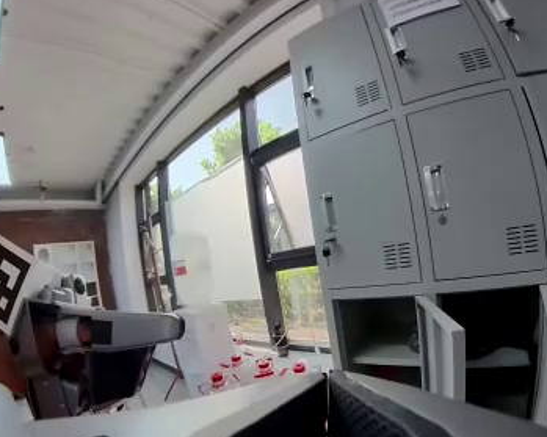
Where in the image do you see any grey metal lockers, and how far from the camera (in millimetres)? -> (483, 149), 394 mm
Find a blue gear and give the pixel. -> I can't tell, because I don't see any blue gear.
